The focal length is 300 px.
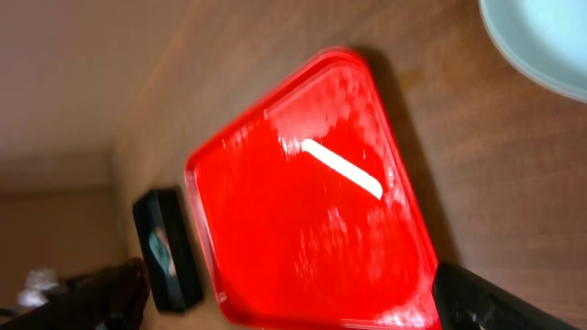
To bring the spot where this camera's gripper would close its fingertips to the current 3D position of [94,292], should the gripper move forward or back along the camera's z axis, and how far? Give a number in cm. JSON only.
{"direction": "back", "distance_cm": 2.5}

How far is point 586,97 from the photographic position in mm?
167

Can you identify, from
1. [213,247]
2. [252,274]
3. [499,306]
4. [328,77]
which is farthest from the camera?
[213,247]

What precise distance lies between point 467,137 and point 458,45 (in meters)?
0.071

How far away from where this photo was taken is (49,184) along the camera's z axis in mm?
881

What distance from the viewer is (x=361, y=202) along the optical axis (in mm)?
302

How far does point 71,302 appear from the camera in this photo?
6.4 centimetres

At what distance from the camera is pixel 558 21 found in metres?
0.185

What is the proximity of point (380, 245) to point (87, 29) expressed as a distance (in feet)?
1.781

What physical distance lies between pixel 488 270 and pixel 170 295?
624mm

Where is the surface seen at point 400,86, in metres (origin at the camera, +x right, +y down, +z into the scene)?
(0.097, -0.068, 0.263)

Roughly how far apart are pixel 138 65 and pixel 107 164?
501 mm

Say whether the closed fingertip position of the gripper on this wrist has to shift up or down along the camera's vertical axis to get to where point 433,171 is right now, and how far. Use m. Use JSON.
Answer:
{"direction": "up", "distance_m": 0.028}

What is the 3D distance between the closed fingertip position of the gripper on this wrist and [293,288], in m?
0.322

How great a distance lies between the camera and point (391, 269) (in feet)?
0.943

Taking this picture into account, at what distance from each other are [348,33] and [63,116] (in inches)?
27.79

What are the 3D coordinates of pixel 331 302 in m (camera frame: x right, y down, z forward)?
(0.048, 0.161, 0.346)

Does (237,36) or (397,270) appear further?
(237,36)

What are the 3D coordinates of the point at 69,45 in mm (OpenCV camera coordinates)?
(-371, -199, 494)

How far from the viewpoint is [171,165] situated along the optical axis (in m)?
0.611

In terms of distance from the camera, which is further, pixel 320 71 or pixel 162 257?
pixel 162 257

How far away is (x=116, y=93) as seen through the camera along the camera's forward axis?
2.164 feet

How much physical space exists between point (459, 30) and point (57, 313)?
10.88 inches

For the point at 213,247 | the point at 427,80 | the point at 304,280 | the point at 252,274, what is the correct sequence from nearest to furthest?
the point at 427,80
the point at 304,280
the point at 252,274
the point at 213,247

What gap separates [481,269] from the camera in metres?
0.234

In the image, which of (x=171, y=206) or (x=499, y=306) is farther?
(x=171, y=206)

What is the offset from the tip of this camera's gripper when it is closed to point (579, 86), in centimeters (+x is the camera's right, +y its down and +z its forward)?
(16.8, -8.0, 7.7)
